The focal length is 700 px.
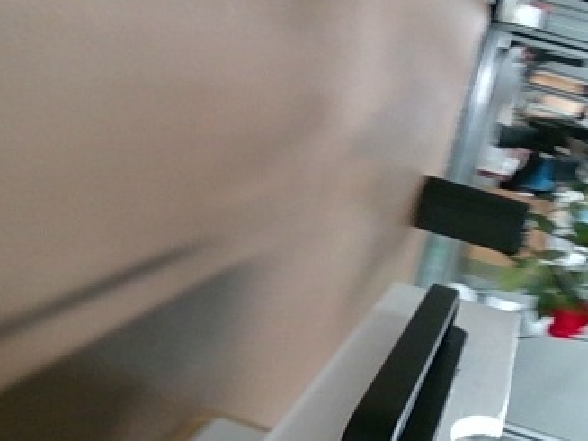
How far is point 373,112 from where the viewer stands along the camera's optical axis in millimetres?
722

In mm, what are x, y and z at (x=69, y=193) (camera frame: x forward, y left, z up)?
(288, 86, 11)

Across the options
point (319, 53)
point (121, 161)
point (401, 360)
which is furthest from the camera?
point (319, 53)

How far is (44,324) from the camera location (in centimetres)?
29.8

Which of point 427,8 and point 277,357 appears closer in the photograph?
point 277,357

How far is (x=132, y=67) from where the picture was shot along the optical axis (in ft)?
0.991

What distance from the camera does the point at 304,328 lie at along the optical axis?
0.711 m

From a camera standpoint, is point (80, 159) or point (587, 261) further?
point (587, 261)

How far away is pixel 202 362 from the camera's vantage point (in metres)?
0.472

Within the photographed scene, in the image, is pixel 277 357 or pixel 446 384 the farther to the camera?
pixel 277 357

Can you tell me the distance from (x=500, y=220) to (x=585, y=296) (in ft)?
0.707

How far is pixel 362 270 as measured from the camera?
2.989ft

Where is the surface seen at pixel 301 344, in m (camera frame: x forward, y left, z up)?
(0.714, -0.009, -0.126)

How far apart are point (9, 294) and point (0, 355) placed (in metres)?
0.025

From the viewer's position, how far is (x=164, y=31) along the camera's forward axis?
31.7 centimetres

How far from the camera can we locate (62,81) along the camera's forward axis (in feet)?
0.868

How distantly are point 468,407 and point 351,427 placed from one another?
97 mm

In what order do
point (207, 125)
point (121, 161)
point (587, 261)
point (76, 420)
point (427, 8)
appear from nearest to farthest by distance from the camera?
point (121, 161)
point (76, 420)
point (207, 125)
point (427, 8)
point (587, 261)

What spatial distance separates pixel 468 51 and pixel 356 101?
0.779 m

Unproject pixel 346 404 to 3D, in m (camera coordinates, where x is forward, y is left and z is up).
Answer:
(0.268, -0.020, -0.071)

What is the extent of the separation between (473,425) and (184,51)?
213mm

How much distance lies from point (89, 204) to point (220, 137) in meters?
0.115

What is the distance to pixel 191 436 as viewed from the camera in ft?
1.522
